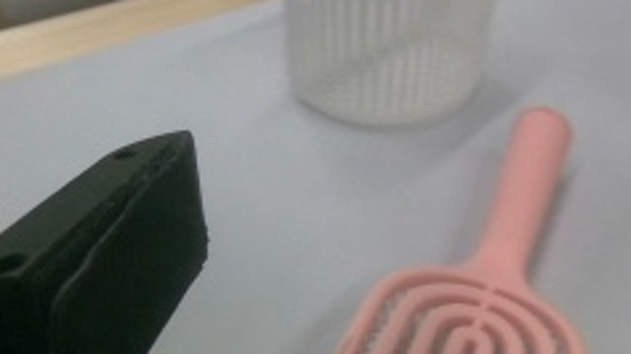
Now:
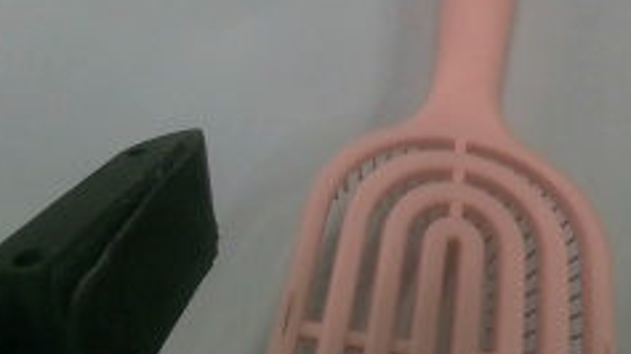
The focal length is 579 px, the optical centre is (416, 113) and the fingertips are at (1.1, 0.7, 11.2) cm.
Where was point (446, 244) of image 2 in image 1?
[465, 342]
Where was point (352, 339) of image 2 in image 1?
out of view
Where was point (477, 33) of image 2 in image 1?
[516, 220]
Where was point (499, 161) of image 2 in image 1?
[517, 302]
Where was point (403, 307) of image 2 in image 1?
out of view
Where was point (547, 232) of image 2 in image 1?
[543, 351]
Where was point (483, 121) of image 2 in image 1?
[511, 276]
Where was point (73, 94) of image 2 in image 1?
[224, 230]
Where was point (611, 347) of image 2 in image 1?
out of view
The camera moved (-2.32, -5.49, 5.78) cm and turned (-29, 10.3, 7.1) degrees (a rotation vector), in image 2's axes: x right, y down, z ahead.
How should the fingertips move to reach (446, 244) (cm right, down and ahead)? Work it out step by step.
Same point in image 1: (465, 342)
Lens distortion: small
Corrected for the turn = (465, 342) rotated by (29, -10.3, -7.1) degrees = (367, 37)
Parallax in y = 37 − 244 = -207 px
Pixels from centre = 37 − 113 = -76 px
Depth = (focal length × move down − pixels from centre × move ahead) / parallax = (579 × (-5.49) − (-76) × 5.78) / (-207) = (-3178.71 − (-439.28)) / (-207) = -2739.43 / (-207) = 13.2 cm
Right of the camera = (x − centre x) × depth / focal length = (446 − 416) × 13.2 / 579 = 0.7 cm
Down from the camera = (y − centre y) × depth / focal length = (244 − 113) × 13.2 / 579 = 3.0 cm
Offset = (right, down, depth) − fingertips = (0.7, 3.0, 13.2) − (1.1, 0.7, 11.2) = (-0.4, 2.3, 2.0) cm
Between the fingers? no
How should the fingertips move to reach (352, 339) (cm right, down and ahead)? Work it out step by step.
Same point in image 1: out of view, so can't triangulate
Depth ≈ 11.9 cm
Right of the camera = (x − centre x) × depth / focal length = (352 − 416) × 11.9 / 579 = -1.3 cm
Down from the camera = (y − centre y) × depth / focal length = (339 − 113) × 11.9 / 579 = 4.6 cm
Offset = (right, down, depth) − fingertips = (-1.3, 4.6, 11.9) − (1.1, 0.7, 11.2) = (-2.4, 3.9, 0.7) cm
Between the fingers? no
